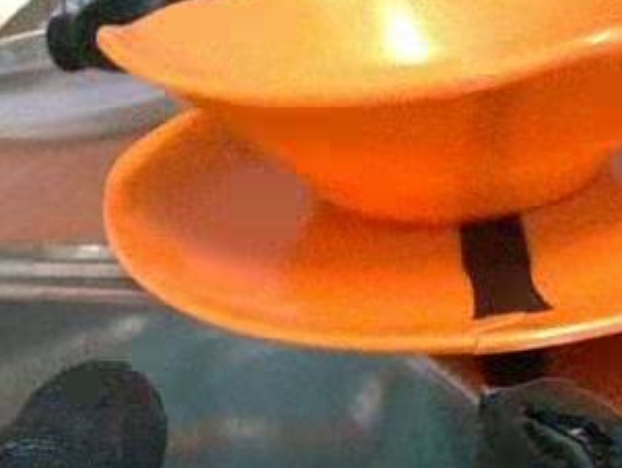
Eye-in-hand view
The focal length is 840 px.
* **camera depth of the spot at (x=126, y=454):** 8.2 cm
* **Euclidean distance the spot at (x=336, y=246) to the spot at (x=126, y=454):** 16.7 cm
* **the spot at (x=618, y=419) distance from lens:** 8.4 cm
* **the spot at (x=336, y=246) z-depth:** 24.6 cm
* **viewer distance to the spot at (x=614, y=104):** 19.2 cm
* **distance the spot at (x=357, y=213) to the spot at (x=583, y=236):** 6.3 cm
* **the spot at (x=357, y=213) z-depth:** 25.1 cm
